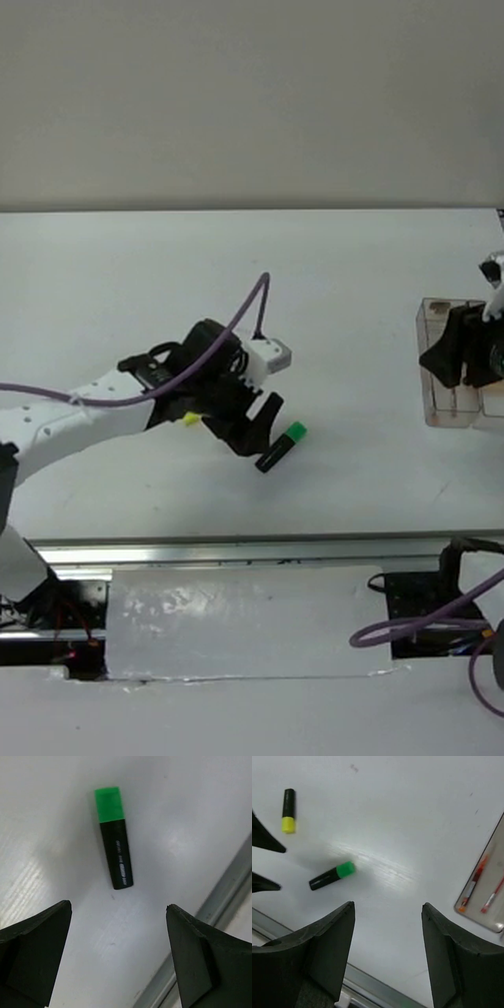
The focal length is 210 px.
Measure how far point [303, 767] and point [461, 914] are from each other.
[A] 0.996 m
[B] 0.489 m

B

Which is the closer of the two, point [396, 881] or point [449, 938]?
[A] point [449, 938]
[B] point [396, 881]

A

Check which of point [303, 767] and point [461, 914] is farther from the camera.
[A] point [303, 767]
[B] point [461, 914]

A

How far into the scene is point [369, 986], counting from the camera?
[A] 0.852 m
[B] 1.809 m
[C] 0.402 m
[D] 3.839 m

C

